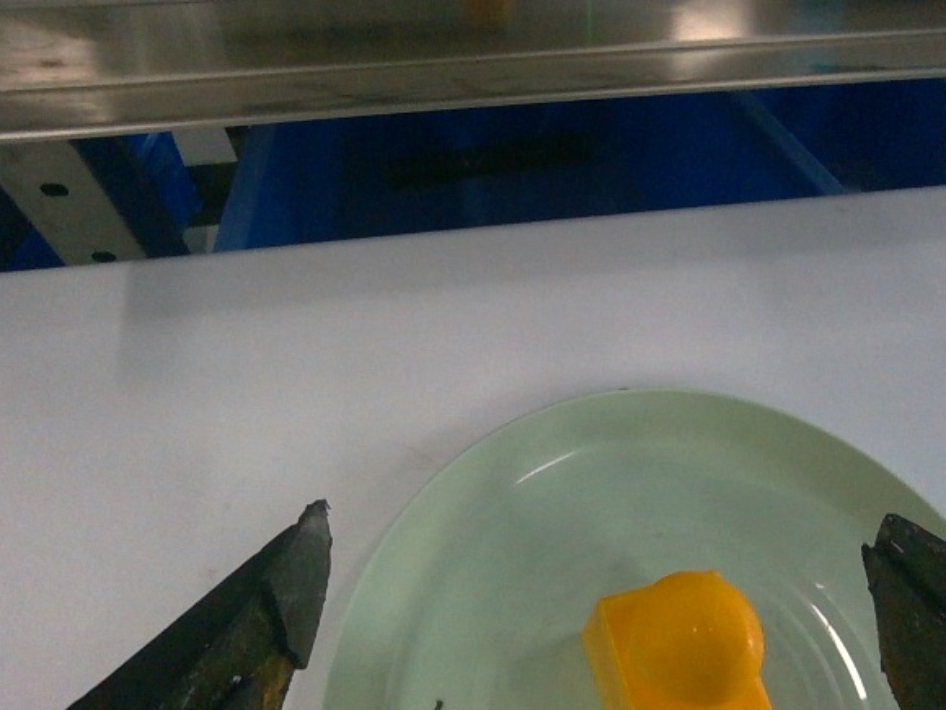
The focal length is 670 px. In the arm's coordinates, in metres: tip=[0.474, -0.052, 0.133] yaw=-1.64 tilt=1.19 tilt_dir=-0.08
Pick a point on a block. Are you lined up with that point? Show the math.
Block: at (695, 671)
Where the gripper would land, going straight down: (569, 699)
Gap right in the picture: about 0.023 m
Gap up in the picture: about -0.006 m (measured parallel to the ground, though from here the point appears above the landing spot)
Picture right, in the arm's axes = (cos(yaw), sin(yaw)) = (cos(-1.64), sin(-1.64)) = (-0.069, -0.998)
Picture up, in the arm's axes = (-sin(yaw), cos(yaw)) = (0.998, -0.069)
Move = gap right * picture right + gap up * picture up = 0.023 * (-0.069, -0.998) + (-0.006) * (0.998, -0.069) = (-0.008, -0.023) m
New position = tip + move = (0.474, -0.052) + (-0.008, -0.023) = (0.466, -0.075) m
Length of the move = sqrt((-0.008)^2 + (-0.023)^2) = 0.024 m
Lined up (within 0.02 m)? 0.024 >= 0.02, so no
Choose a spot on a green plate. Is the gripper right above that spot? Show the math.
Green plate: at (488, 616)
Where the gripper would land, going straight down: (569, 699)
Gap right in the picture: about -0.022 m
Gap up in the picture: about 0.023 m
Picture right, in the arm's axes = (cos(yaw), sin(yaw)) = (cos(-1.64), sin(-1.64)) = (-0.069, -0.998)
Picture up, in the arm's axes = (-sin(yaw), cos(yaw)) = (0.998, -0.069)
Move = gap right * picture right + gap up * picture up = -0.022 * (-0.069, -0.998) + 0.023 * (0.998, -0.069) = (0.024, 0.020) m
New position = tip + move = (0.474, -0.052) + (0.024, 0.020) = (0.498, -0.032) m
Length of the move = sqrt(0.024^2 + 0.020^2) = 0.031 m
Lined up (within 0.02 m)? 0.031 >= 0.02, so no
